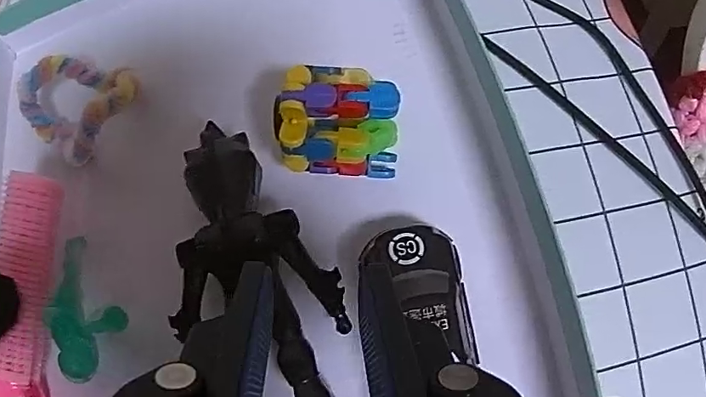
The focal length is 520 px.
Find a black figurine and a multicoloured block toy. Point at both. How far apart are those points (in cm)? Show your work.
Black figurine: pixel (241, 222), depth ≈ 17.1 cm
Multicoloured block toy: pixel (339, 128), depth ≈ 17.5 cm
Offset across the image ≈ 4.5 cm
Depth offset = 17.5 - 17.1 = 0.4 cm
Total distance = sqrt(offset across the image^2 + depth offset^2) = sqrt(4.5^2 + 0.4^2) = 4.5 cm
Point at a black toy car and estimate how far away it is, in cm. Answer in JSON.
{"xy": [415, 273], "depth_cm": 15.8}
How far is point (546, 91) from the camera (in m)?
0.200
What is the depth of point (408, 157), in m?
0.195
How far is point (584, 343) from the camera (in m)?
0.130
